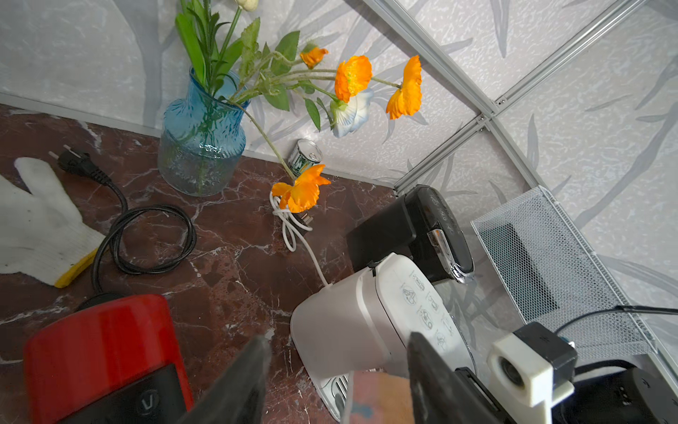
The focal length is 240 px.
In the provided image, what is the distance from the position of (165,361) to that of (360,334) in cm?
21.9

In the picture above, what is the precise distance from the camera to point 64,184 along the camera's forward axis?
0.341 meters

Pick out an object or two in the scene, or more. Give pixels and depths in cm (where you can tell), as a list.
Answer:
- black cord (146, 239)
- white glove (32, 227)
- white coffee machine (367, 315): 31.0 cm

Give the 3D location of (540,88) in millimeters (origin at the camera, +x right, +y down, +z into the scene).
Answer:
(575, -325, 671)

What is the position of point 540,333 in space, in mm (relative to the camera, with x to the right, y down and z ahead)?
(155, 87, 181)

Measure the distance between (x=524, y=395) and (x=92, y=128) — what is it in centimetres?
64.1

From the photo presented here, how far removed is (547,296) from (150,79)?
963mm

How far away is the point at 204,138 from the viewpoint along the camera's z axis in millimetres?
373

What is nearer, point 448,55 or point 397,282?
point 397,282

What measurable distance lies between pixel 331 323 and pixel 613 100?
0.809 m

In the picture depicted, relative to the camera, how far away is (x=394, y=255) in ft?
1.128

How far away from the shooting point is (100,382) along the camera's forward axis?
14.8 cm

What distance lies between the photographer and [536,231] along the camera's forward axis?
2.067 feet

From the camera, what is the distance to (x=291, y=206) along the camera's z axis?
288 millimetres

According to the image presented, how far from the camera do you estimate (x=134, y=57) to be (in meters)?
0.379

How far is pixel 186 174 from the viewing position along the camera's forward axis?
413 millimetres

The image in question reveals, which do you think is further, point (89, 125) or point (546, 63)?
point (546, 63)

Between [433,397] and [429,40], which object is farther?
[429,40]
